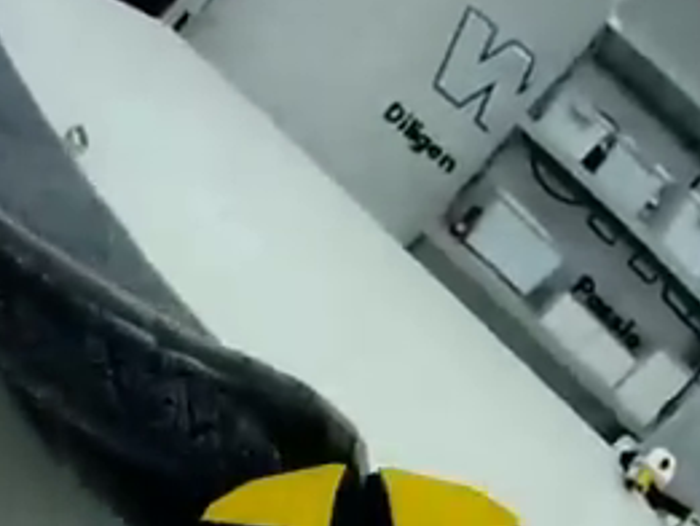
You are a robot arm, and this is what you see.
Measured from the camera, the spot at pixel (28, 178) is 13.7 inches away.
The spot at pixel (28, 178) and the spot at pixel (537, 369) are 100.0 inches apart.
The range offset of the spot at pixel (671, 17) beyond the spot at pixel (138, 197) is 74.6 inches.
Ranking the spot at pixel (476, 253) and the spot at pixel (175, 277) by depth, the farther comes out as the spot at pixel (476, 253).
The z-distance from the camera to the spot at pixel (6, 6) is 21.9 inches.
In this image, the depth of the spot at pixel (537, 369) is roughly 100.8 inches.
